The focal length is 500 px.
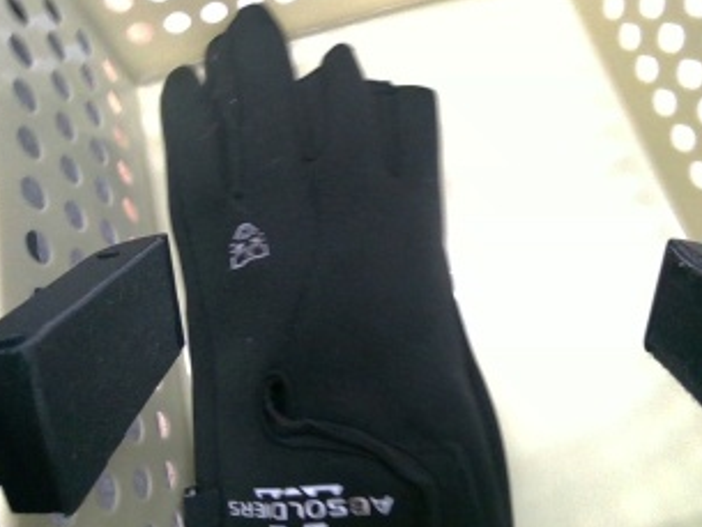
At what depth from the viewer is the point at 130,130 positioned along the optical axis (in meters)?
0.194

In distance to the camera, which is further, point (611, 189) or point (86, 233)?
point (611, 189)

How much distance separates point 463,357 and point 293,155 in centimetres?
8.9

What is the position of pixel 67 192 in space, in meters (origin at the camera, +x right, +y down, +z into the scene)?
(-0.081, -0.021, 0.149)

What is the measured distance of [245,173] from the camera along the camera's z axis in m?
0.171

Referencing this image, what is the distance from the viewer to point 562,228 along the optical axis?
0.591 feet

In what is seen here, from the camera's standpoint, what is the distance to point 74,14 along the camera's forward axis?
175mm

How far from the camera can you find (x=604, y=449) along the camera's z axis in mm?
156

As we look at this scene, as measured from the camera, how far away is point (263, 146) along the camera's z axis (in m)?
0.172

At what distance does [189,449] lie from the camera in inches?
6.38

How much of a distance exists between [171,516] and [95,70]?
0.149 meters

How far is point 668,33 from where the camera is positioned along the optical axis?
0.534 ft

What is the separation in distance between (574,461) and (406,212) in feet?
0.323

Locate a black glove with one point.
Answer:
(339, 304)

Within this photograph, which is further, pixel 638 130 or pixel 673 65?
pixel 638 130

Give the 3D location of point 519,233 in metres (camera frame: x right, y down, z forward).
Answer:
(0.062, -0.011, 0.181)

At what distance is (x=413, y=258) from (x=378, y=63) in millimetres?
89

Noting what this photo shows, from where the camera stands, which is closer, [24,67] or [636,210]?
[24,67]
